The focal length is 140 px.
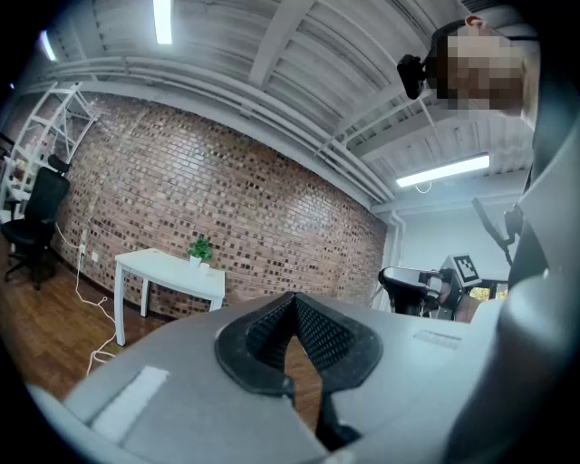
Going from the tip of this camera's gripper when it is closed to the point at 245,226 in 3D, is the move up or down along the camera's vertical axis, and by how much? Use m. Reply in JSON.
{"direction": "up", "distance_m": 0.091}

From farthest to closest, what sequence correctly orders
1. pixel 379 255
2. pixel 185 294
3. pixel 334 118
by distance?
pixel 379 255, pixel 334 118, pixel 185 294

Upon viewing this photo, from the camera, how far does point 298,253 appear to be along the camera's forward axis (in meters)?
1.768

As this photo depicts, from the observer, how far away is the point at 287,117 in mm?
1551

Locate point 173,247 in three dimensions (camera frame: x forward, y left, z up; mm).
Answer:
(1123, 1188, -186)

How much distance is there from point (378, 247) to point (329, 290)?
1580 millimetres

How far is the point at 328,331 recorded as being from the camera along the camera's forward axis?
0.068 m

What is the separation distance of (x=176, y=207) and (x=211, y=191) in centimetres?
40.8

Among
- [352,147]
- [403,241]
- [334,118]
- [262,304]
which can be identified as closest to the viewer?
[262,304]

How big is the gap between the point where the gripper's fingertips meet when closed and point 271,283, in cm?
161.2

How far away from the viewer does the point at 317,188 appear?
1959mm

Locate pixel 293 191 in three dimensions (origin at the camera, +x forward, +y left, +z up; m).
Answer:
(1.770, -0.023, 0.502)

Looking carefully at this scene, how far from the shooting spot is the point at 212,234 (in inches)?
51.74

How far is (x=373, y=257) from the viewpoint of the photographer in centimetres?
258.7

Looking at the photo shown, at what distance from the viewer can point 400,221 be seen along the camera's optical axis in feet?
7.451

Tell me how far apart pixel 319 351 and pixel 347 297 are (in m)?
2.603

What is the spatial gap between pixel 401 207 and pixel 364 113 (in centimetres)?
176.2

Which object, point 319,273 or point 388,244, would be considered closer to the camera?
point 319,273

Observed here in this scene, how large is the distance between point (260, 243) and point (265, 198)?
54.3cm

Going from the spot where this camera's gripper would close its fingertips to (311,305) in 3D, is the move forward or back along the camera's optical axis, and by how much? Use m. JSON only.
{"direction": "back", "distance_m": 0.023}

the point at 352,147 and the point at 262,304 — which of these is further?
the point at 352,147

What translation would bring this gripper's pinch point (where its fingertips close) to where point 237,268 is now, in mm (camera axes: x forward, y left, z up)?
(1308, 597, -380)

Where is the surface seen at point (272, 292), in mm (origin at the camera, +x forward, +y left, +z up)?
(1584, 235, -774)

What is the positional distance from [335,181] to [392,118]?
4.111ft

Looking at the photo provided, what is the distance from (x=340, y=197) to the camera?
217.0 centimetres

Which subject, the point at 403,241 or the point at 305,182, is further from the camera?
the point at 403,241

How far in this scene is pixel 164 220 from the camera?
1.087 meters
